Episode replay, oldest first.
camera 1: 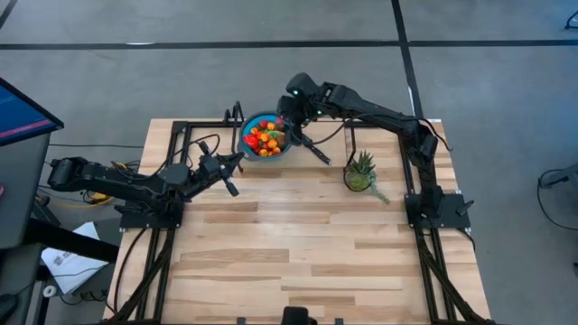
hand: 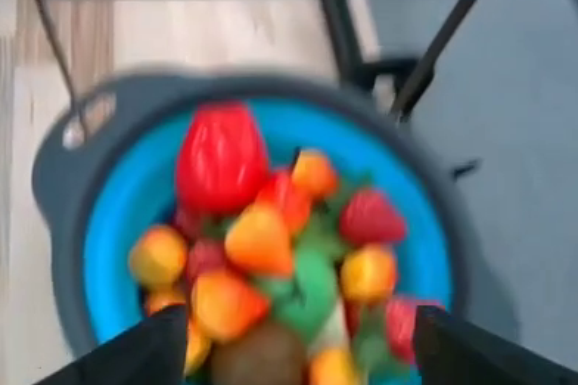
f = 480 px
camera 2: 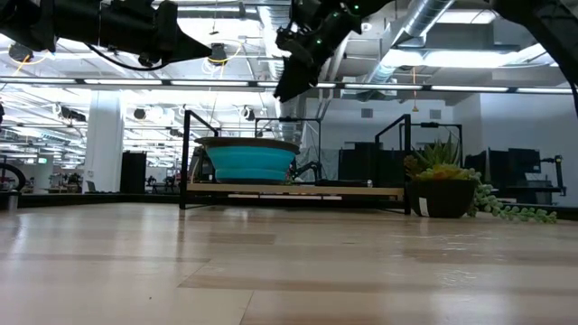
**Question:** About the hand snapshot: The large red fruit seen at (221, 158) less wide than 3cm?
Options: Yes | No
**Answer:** No

